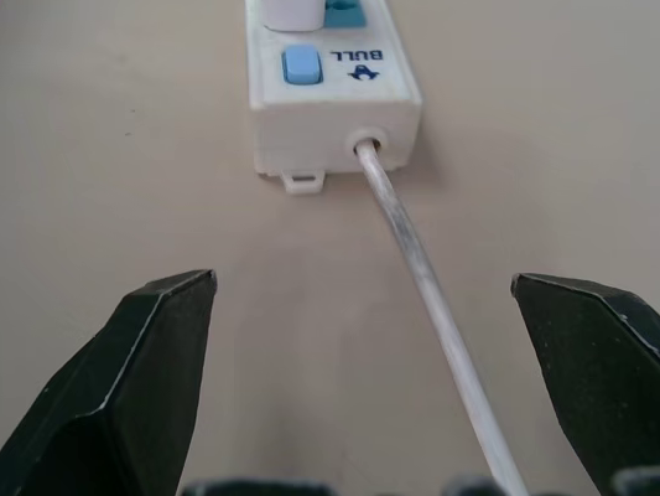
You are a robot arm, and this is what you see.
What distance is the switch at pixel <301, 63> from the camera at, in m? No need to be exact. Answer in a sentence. It's about 0.17 m away.
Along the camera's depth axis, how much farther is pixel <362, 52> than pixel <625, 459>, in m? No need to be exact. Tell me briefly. 0.12 m.
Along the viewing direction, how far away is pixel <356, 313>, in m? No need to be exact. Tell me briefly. 0.16 m or so.
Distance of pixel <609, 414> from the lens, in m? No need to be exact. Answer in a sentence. The depth is 0.07 m.
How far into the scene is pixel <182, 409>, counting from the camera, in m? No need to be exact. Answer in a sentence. I'd estimate 0.08 m.
